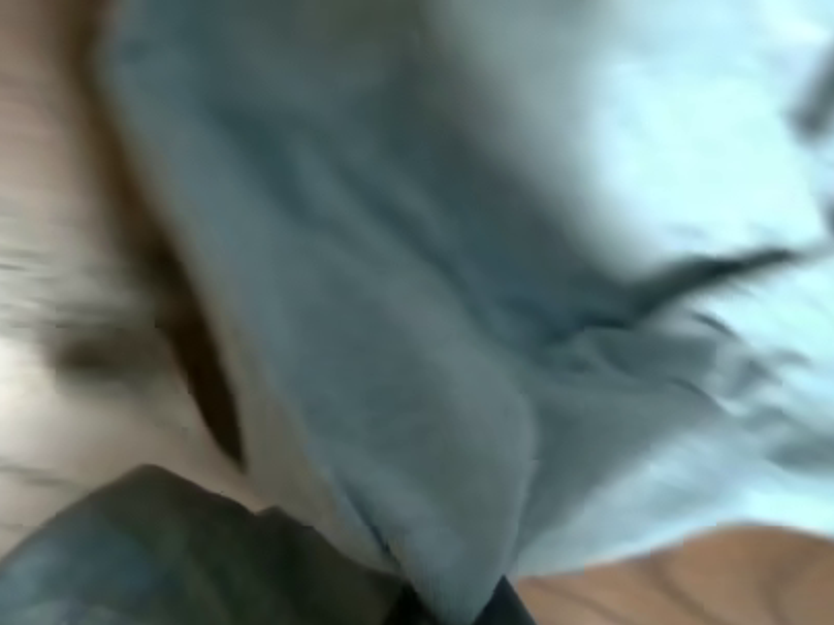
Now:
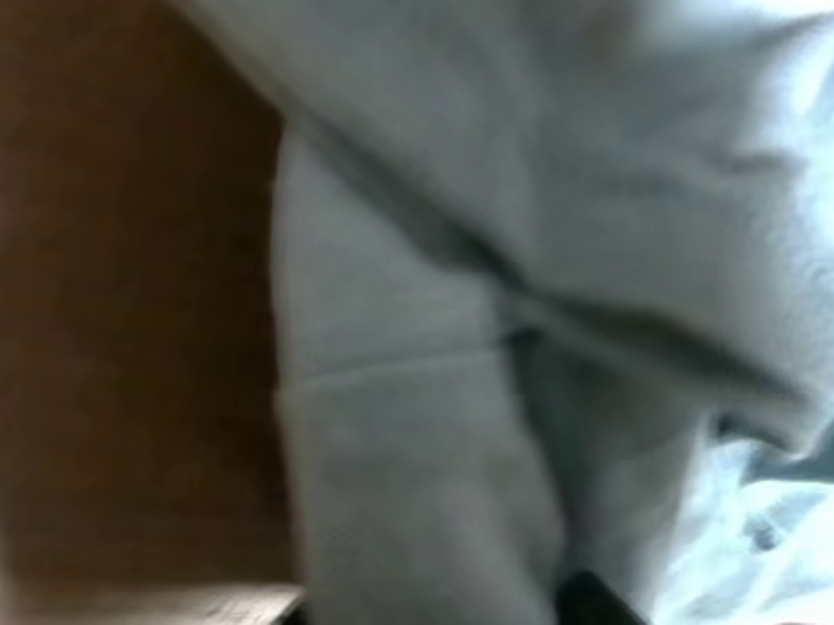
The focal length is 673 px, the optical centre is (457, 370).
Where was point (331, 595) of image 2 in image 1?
on the gripper
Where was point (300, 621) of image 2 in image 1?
on the gripper
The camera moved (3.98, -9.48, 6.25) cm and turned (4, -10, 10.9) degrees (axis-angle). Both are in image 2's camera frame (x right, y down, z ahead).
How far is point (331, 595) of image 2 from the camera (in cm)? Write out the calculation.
In image 1: it moves with the camera, so can't triangulate
Depth by eye: about 8.2 cm
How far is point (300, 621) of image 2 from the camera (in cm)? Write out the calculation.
In image 1: it moves with the camera, so can't triangulate
Depth by eye: about 7.6 cm
